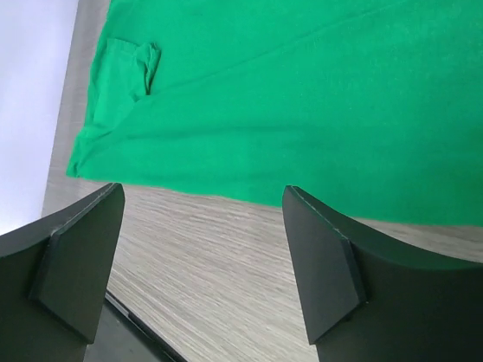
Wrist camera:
| the green cloth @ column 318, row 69 camera distance | 234 mm |
| the green cloth lateral position vs fingertips | Right 79 mm |
